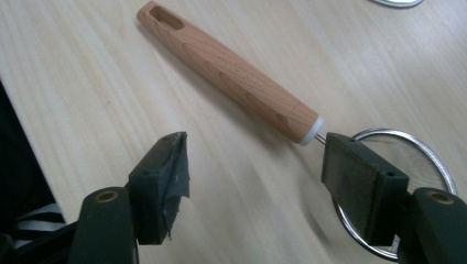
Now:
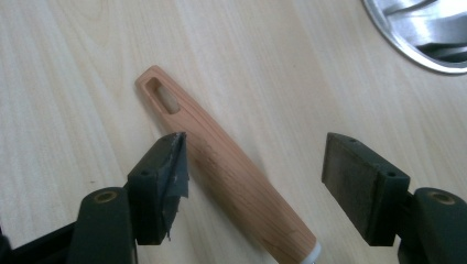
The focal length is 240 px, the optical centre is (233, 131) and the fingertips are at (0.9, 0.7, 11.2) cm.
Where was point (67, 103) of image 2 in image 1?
[76, 39]
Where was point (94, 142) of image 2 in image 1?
[105, 70]
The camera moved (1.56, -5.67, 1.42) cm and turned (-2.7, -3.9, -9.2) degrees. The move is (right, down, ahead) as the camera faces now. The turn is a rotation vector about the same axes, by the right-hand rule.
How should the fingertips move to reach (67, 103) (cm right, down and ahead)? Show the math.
Same point in image 1: (76, 39)
Lens distortion: small
Without the rotation = (76, 39) rotated by (2.7, 3.9, 9.2) degrees = (112, 7)
Parallax in y = 7 - 103 = -96 px
Pixels from centre = 7 - 131 = -124 px
Depth = (focal length · move down - pixels from centre · move ahead) / parallax = (240 · (-5.67) - (-124) · 1.42) / (-96) = (-1360.8 - (-176.08)) / (-96) = -1184.72 / (-96) = 12.3 cm
Right of the camera = (x - centre x) · depth / focal length = (67 - 233) · 12.3 / 240 = -8.5 cm
Down from the camera = (y - centre y) · depth / focal length = (103 - 131) · 12.3 / 240 = -1.4 cm
From the fingertips = (right, down, depth) - fingertips = (-8.5, -1.4, 12.3) - (0.9, 0.7, 11.2) = (-9.4, -2.1, 1.1) cm
Is that point where the fingertips would close? no
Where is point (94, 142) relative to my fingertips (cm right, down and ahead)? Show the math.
Same point in image 1: (105, 70)
Lens distortion: small
Without the rotation = (105, 70) rotated by (2.7, 3.9, 9.2) degrees = (135, 42)
Parallax in y = 42 - 142 = -100 px
Pixels from centre = 42 - 131 = -89 px
Depth = (focal length · move down - pixels from centre · move ahead) / parallax = (240 · (-5.67) - (-89) · 1.42) / (-100) = (-1360.8 - (-126.38)) / (-100) = -1234.42 / (-100) = 12.3 cm
Right of the camera = (x - centre x) · depth / focal length = (94 - 233) · 12.3 / 240 = -7.1 cm
Down from the camera = (y - centre y) · depth / focal length = (142 - 131) · 12.3 / 240 = 0.6 cm
From the fingertips = (right, down, depth) - fingertips = (-7.1, 0.6, 12.3) - (0.9, 0.7, 11.2) = (-8.0, -0.1, 1.1) cm
Is that point where the fingertips would close? no
